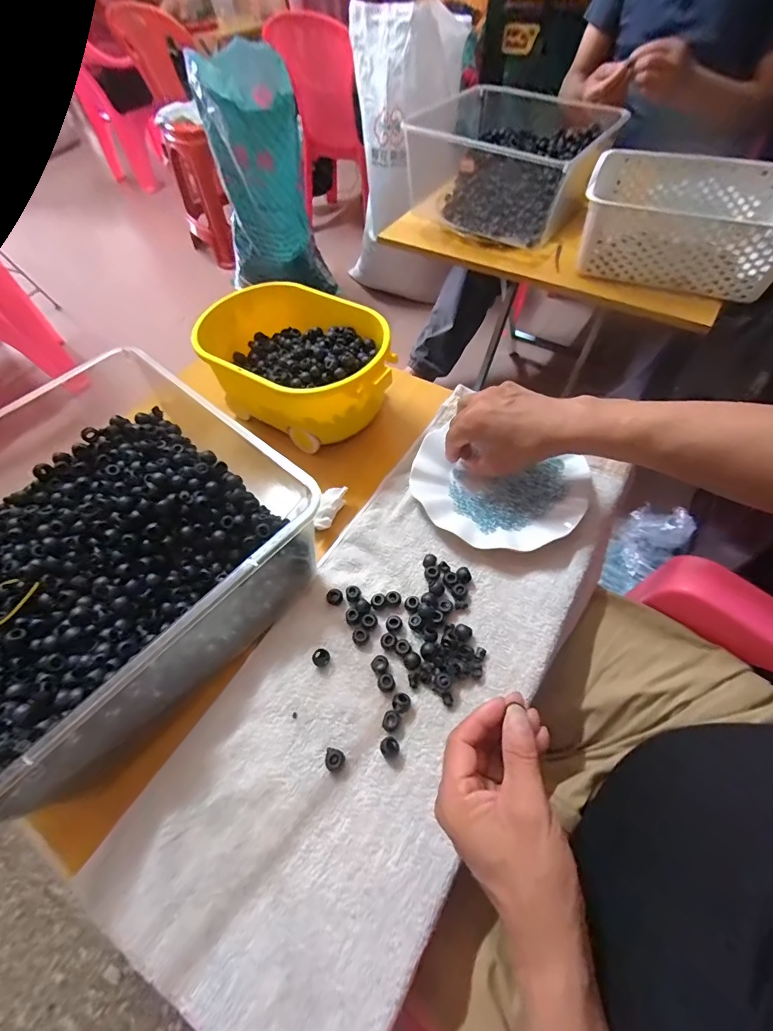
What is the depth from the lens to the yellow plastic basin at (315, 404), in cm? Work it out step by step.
Opposite edges: (196, 354), (395, 355)
Real size parallel to the image plane ≈ 24.4 cm
Size in the image = √((395 - 196)² + (355 - 354)²) = 199 px
Focal length ≈ 420 px
Depth = focal length × real size / size in the image = 420 × 24.4 / 199 = 51.5 cm
